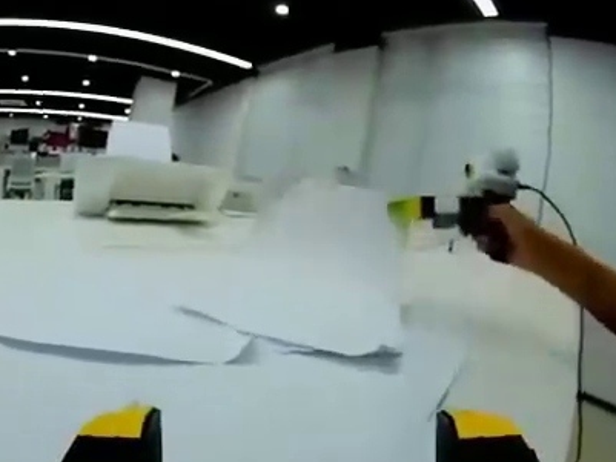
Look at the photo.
(1) What's the distance to the spot at pixel (449,398) from the camera position?
Solution: about 20.7cm
(2) Does the spot at pixel (17,218) lie beyond 20cm of the camera? Write 1 for yes and 0 for no.
Solution: 1
(3) Is the spot at pixel (527,59) nearer the camera than the spot at pixel (457,361), or is it the reverse?
Solution: the spot at pixel (457,361)
